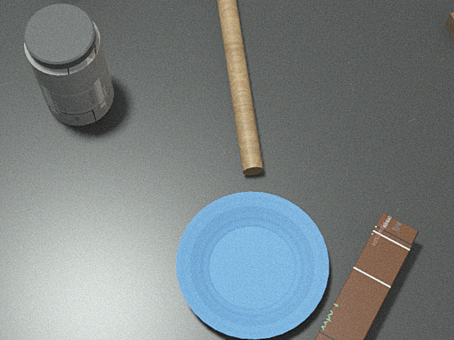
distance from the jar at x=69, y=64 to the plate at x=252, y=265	30 centimetres
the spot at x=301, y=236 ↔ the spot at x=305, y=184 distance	7 centimetres
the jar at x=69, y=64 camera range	91 centimetres
